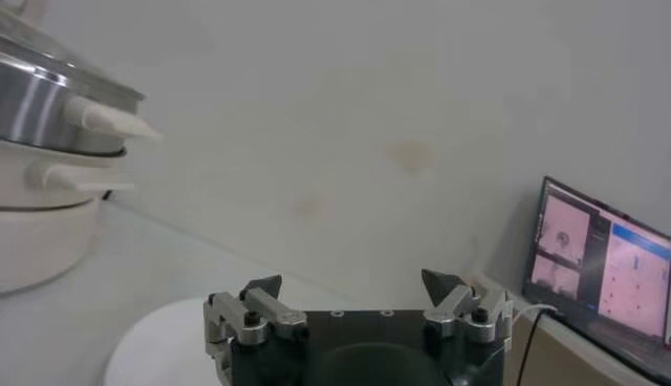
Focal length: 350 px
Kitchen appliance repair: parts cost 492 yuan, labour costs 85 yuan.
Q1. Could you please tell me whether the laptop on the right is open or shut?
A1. It is open.

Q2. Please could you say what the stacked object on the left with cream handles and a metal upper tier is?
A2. A steamer pot.

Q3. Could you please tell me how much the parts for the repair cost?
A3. The parts cost 492 yuan.

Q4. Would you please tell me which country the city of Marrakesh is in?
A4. Marrakesh is in Morocco.

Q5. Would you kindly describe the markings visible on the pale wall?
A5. Faint brownish smudges.

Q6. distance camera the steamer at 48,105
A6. Roughly 274 mm from the viewpoint.

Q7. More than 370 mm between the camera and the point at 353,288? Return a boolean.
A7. True

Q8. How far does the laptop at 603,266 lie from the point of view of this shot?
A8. Somewhere near 724 mm.

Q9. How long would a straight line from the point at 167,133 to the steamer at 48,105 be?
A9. Straight line: 375 mm.

